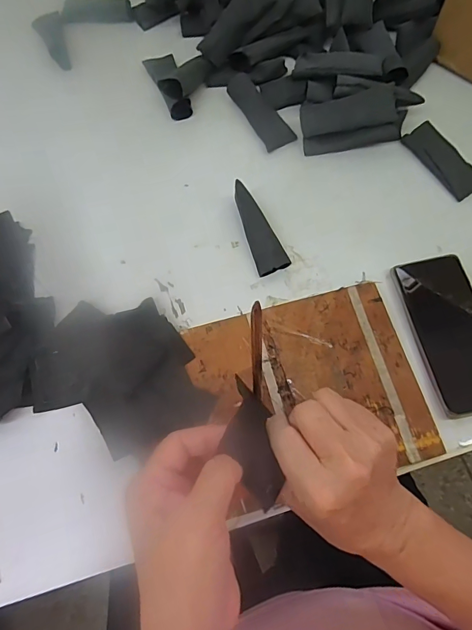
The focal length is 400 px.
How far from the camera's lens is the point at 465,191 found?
0.471m

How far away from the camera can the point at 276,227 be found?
18.25 inches

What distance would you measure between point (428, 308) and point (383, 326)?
4.32 inches

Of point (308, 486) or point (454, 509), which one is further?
point (454, 509)

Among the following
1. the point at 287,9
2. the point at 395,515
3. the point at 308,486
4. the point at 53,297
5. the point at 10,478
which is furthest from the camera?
the point at 287,9

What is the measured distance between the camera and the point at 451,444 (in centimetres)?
37.7

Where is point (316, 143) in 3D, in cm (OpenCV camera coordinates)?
(9.8, -20.8, 49.1)

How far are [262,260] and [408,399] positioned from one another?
20.1 centimetres

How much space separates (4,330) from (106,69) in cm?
38.6

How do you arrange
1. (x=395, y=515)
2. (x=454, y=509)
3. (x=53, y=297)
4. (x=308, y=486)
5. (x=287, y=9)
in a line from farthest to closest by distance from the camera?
(x=454, y=509) → (x=287, y=9) → (x=53, y=297) → (x=395, y=515) → (x=308, y=486)

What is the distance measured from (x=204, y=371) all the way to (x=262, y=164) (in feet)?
0.871

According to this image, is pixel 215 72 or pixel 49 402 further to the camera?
pixel 215 72

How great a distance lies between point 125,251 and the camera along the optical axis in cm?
45.8

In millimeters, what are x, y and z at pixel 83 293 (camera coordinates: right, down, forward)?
(-164, -23, 431)

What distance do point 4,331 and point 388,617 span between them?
424 millimetres

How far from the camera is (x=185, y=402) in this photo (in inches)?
14.95

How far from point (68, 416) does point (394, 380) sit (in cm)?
31.9

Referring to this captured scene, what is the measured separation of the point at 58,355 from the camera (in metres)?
0.406

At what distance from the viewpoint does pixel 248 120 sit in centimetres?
51.1

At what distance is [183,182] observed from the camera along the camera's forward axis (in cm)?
48.9

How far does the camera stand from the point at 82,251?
1.510 ft

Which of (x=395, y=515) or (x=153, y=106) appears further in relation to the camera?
(x=153, y=106)

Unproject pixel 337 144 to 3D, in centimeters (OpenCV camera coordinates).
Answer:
(12.4, -20.7, 48.9)
